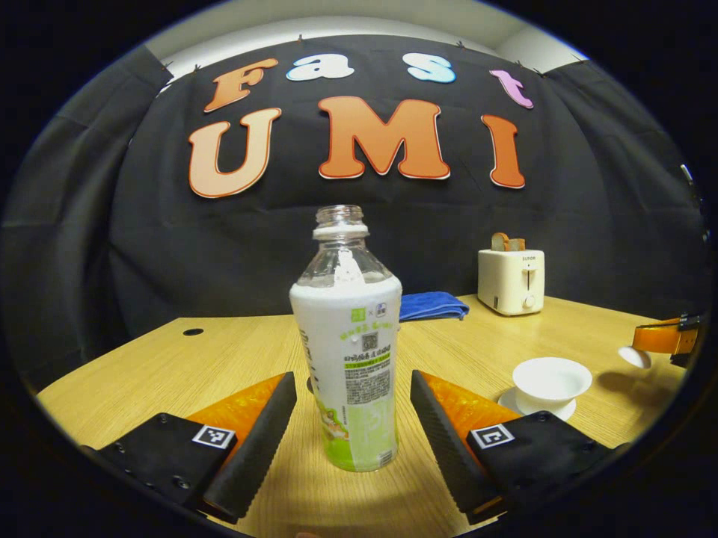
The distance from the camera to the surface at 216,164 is 57.8 cm.
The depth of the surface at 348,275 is 11.0 cm.
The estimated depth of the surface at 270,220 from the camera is 63.3 cm.
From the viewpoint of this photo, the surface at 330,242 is 12.3 cm away.
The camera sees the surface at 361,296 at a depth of 10.4 cm.
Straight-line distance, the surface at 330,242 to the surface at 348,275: 2.5 cm.
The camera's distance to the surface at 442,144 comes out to 61.8 cm.
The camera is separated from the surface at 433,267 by 68.4 cm.
